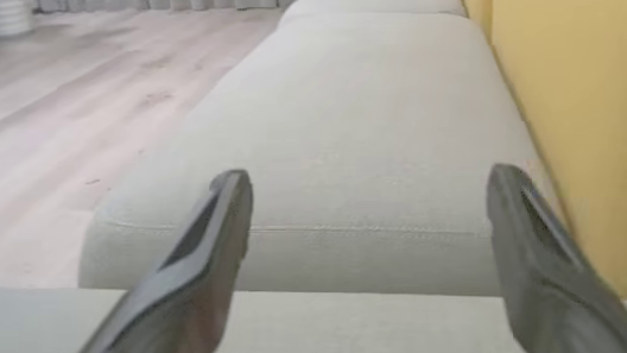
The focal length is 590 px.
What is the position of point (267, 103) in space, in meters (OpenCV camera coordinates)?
(-0.071, -0.114, 0.913)

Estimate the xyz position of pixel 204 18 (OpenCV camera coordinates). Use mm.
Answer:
(-664, -972, 3594)

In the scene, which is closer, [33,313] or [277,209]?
[33,313]

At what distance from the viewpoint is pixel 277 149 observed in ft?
2.49

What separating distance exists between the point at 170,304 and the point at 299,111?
0.79 metres

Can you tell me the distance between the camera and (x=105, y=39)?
3.22 meters

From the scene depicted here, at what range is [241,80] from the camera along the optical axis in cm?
108.2

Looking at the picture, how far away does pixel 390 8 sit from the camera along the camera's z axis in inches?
64.94

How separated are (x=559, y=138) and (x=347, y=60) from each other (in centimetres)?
49.2

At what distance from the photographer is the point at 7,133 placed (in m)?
1.95

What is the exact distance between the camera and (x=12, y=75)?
2.65 metres

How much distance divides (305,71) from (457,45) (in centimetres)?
36.4

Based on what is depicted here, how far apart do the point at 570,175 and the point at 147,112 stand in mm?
1668

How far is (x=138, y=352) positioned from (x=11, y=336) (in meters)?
0.43

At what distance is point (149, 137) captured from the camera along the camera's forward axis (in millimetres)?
1856

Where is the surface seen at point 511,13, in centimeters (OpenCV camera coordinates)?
(41.2, -34.0, 117.4)

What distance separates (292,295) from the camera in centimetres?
50.1

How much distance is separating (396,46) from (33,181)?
103.6cm

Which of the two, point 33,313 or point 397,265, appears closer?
point 33,313

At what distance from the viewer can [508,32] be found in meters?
1.19
